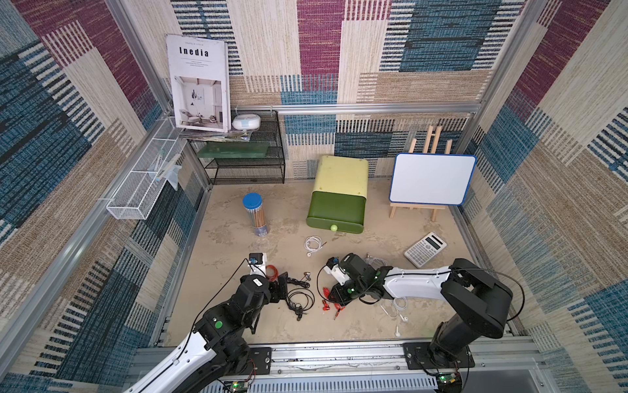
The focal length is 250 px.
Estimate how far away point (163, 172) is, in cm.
77.6
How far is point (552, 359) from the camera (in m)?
0.722
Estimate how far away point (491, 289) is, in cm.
47.6
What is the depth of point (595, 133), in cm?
58.6
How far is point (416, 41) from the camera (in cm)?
79.5
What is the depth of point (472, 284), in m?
0.522
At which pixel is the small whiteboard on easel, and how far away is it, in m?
(434, 179), 0.956 m
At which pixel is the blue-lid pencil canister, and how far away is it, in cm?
(252, 202), 89.0 cm
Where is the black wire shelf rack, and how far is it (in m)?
(252, 152), 0.955 m
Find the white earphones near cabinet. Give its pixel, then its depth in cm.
(312, 243), 100.4 cm
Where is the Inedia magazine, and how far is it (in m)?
(200, 66), 0.772 m
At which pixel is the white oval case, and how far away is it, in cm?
(246, 121), 88.3 cm
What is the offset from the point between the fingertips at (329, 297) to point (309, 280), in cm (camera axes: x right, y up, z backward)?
-7.1, 4.6, -4.2
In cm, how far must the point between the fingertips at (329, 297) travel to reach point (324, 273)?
10.0
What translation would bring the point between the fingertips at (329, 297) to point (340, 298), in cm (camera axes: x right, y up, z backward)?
3.0, 3.6, 9.7
